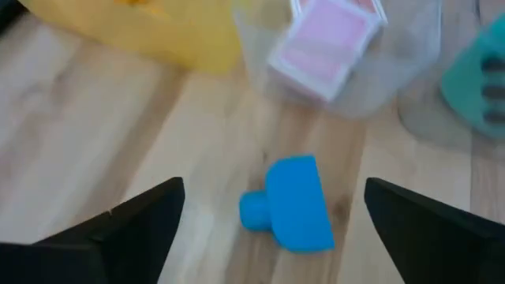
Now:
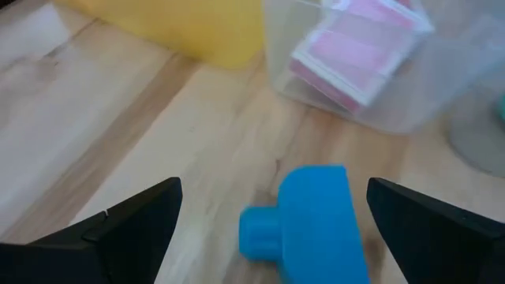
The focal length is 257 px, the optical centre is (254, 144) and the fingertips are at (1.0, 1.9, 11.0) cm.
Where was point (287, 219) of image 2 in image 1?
[274, 201]
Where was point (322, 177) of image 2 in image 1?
[297, 166]
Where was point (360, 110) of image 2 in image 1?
[328, 102]
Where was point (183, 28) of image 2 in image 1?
[173, 47]
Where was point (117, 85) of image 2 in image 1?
[124, 101]
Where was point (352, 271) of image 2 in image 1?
[320, 232]
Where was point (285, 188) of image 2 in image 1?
[271, 177]
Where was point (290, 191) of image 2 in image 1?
[274, 180]
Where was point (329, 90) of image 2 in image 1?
[301, 89]
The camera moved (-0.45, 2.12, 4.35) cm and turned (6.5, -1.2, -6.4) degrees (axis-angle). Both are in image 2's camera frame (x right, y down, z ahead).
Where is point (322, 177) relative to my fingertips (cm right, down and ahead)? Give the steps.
Match in image 1: (297, 166)
Lens distortion: small
Corrected for the turn = (297, 166) rotated by (-6.5, 1.2, 6.4) degrees = (299, 201)
Disparity in y = 201 - 177 = 24 px
Pixels from centre = 201 - 144 = 57 px
Depth = (focal length * move down - pixels from centre * move ahead) / disparity = (257 * 2.12 - 57 * 4.35) / 24 = (544.84 - 247.95) / 24 = 296.89 / 24 = 12.4 cm
Right of the camera = (x - centre x) * depth / focal length = (322 - 254) * 12.4 / 257 = 3.3 cm
Down from the camera = (y - centre y) * depth / focal length = (177 - 144) * 12.4 / 257 = 1.6 cm
Offset = (right, down, depth) - fingertips = (3.3, 1.6, 12.4) - (1.0, 1.9, 11.0) = (2.3, -0.3, 1.4) cm
If I closed now, would that point be between the fingertips? maybe
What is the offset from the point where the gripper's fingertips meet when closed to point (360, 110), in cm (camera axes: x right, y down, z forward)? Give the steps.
Match in image 1: (328, 102)
Lens distortion: small
Corrected for the turn = (328, 102) rotated by (-6.5, 1.2, 6.4) degrees = (336, 140)
Disparity in y = 140 - 110 = 30 px
Pixels from centre = 140 - 144 = -4 px
Depth = (focal length * move down - pixels from centre * move ahead) / disparity = (257 * 2.12 - (-4) * 4.35) / 30 = (544.84 - (-17.4)) / 30 = 562.24 / 30 = 18.7 cm
Right of the camera = (x - centre x) * depth / focal length = (360 - 254) * 18.7 / 257 = 7.7 cm
Down from the camera = (y - centre y) * depth / focal length = (110 - 144) * 18.7 / 257 = -2.5 cm
Offset = (right, down, depth) - fingertips = (7.7, -2.5, 18.7) - (1.0, 1.9, 11.0) = (6.7, -4.4, 7.7) cm
If I closed now, would that point be between the fingertips? no
